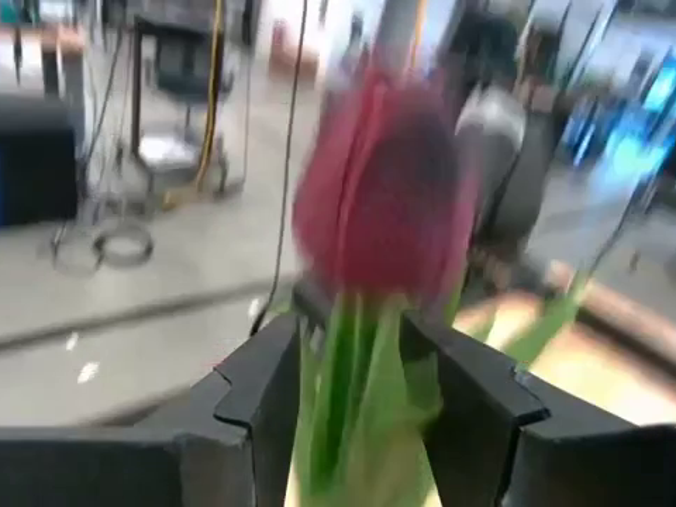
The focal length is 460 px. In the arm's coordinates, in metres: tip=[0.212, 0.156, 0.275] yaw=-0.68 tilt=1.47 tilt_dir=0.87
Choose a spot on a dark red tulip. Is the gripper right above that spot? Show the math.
Dark red tulip: pixel (380, 197)
Going straight down, the gripper lands at: (348, 337)
Offset right in the picture ≈ 0.000 m
Offset up in the picture ≈ 0.011 m
Picture right, in the arm's axes = (cos(yaw), sin(yaw)) = (cos(-0.68), sin(-0.68)) = (0.778, -0.629)
Picture up, in the arm's axes = (-sin(yaw), cos(yaw)) = (0.629, 0.778)
Move = offset right × picture right + offset up × picture up = 0.000 × (0.778, -0.629) + 0.011 × (0.629, 0.778) = (0.007, 0.009) m
New position = tip + move = (0.212, 0.156) + (0.007, 0.009) = (0.219, 0.165) m
Distance to move = √(0.007² + 0.009²) = 0.011 m
Lined up (within 0.02 m)? 0.011 < 0.02, so yes
